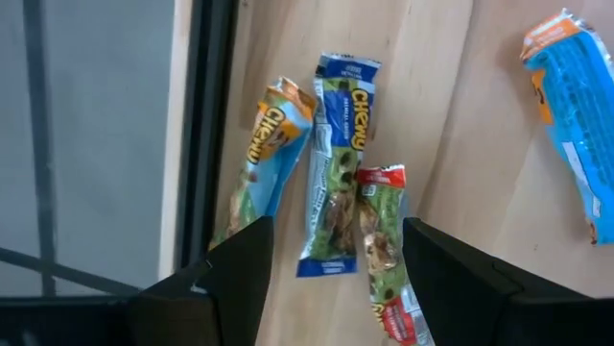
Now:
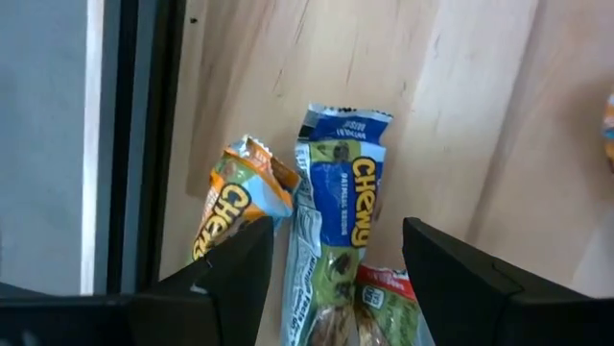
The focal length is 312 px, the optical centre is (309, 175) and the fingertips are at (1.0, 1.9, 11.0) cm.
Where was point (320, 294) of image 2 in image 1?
[331, 182]
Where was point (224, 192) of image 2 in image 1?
[267, 112]
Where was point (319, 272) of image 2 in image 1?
[331, 167]
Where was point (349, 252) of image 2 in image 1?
[350, 151]
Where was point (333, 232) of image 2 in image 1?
[339, 137]
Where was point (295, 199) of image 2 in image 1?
[314, 118]
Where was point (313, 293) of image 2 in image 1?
[327, 185]
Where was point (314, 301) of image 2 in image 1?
[327, 190]
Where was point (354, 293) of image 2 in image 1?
[356, 187]
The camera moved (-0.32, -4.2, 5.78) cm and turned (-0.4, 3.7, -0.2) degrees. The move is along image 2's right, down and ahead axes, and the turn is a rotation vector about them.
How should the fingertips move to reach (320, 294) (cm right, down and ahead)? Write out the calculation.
In image 1: (331, 182)
Lens distortion: small
Corrected for the turn = (331, 182) rotated by (0.4, -3.7, 0.2) degrees = (311, 180)
Disparity in y = 180 − 294 = -114 px
Pixels from centre = 180 − 175 = 5 px
Depth = (focal length × move down − pixels from centre × move ahead) ÷ disparity = (312 × (-4.2) − 5 × 5.78) ÷ (-114) = (-1310.4 − 28.9) ÷ (-114) = -1339.3 ÷ (-114) = 11.7 cm
Right of the camera = (x − centre x) × depth ÷ focal length = (320 − 309) × 11.7 ÷ 312 = 0.4 cm
Down from the camera = (y − centre y) × depth ÷ focal length = (294 − 175) × 11.7 ÷ 312 = 4.5 cm
Offset = (right, down, depth) − fingertips = (0.4, 4.5, 11.7) − (1.0, 1.9, 11.0) = (-0.6, 2.6, 0.7) cm
Would the fingertips close on that exact spot? no
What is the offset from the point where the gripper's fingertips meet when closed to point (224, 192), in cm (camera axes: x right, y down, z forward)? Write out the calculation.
In image 1: (267, 112)
Lens distortion: small
Corrected for the turn = (267, 112) rotated by (0.4, -3.7, 0.2) degrees = (246, 109)
Disparity in y = 109 − 192 = -83 px
Pixels from centre = 109 − 175 = -66 px
Depth = (focal length × move down − pixels from centre × move ahead) ÷ disparity = (312 × (-4.2) − (-66) × 5.78) ÷ (-83) = (-1310.4 − (-381.48)) ÷ (-83) = -928.92 ÷ (-83) = 11.2 cm
Right of the camera = (x − centre x) × depth ÷ focal length = (224 − 309) × 11.2 ÷ 312 = -3.1 cm
Down from the camera = (y − centre y) × depth ÷ focal length = (192 − 175) × 11.2 ÷ 312 = 0.6 cm
Offset = (right, down, depth) − fingertips = (-3.1, 0.6, 11.2) − (1.0, 1.9, 11.0) = (-4.1, -1.3, 0.2) cm
Would the fingertips close on that exact spot? maybe
